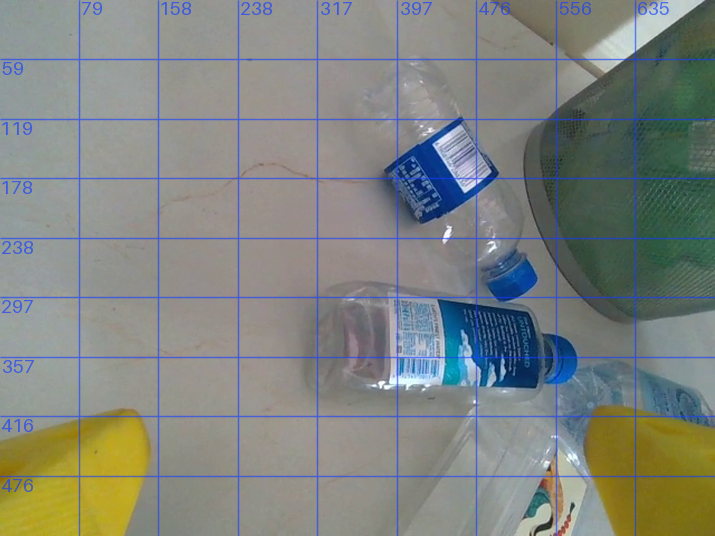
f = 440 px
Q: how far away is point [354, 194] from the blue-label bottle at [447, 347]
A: 4.5 in.
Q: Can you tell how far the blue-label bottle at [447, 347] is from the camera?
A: 7.9 in.
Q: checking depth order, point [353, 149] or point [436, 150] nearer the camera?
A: Point [436, 150].
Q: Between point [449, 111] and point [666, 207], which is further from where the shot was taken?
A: Point [666, 207].
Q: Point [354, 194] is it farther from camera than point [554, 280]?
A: No.
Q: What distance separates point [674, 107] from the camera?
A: 11.2 in.
